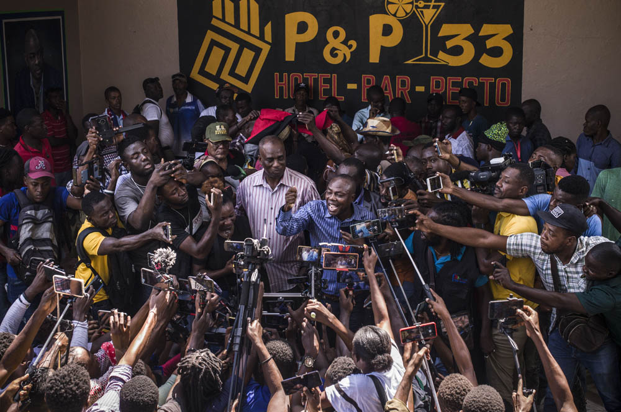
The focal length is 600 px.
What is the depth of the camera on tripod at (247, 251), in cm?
368.2
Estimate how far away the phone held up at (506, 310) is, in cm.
334.4
